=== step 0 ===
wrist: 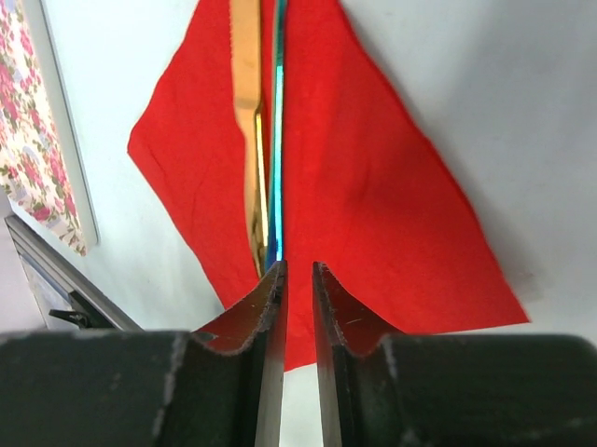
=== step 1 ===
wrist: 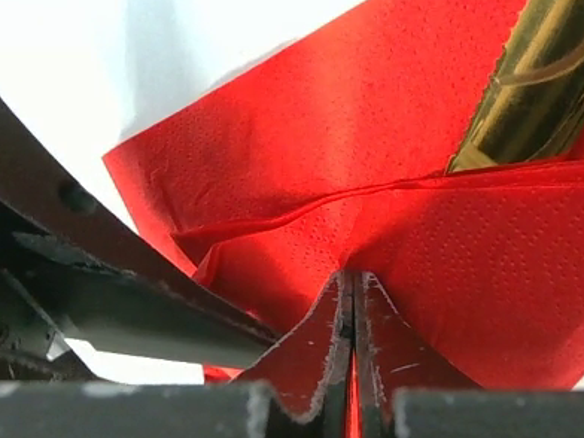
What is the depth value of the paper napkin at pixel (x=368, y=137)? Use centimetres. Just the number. 13.0
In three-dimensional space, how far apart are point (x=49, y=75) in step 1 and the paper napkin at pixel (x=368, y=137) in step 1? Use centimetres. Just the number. 14.6
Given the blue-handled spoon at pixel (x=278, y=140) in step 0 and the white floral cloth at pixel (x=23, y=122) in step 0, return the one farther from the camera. white floral cloth
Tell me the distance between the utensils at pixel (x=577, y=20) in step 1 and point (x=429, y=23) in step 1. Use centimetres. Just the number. 2.9
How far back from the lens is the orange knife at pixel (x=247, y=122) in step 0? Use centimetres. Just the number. 19.0
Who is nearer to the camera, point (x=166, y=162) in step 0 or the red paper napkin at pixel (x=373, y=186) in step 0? red paper napkin at pixel (x=373, y=186) in step 0
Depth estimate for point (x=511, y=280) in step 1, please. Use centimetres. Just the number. 11.2
